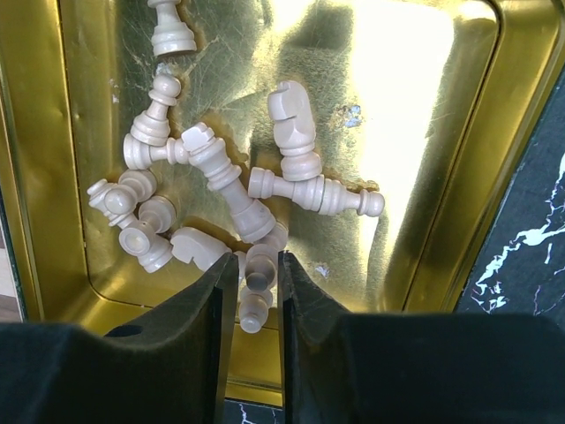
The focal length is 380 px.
- Distance from camera: which is greater, point (122, 145) or point (172, 287)? Tell me briefly.
- Point (172, 287) is farther.
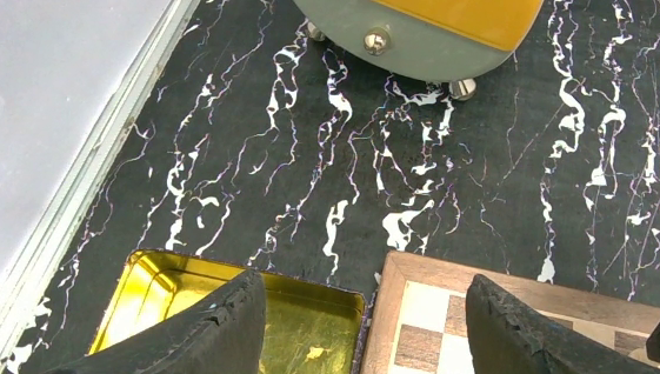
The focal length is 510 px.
- Distance from camera: which is greater, point (204, 301) or point (487, 54)? Tell me briefly.
- Point (487, 54) is farther.
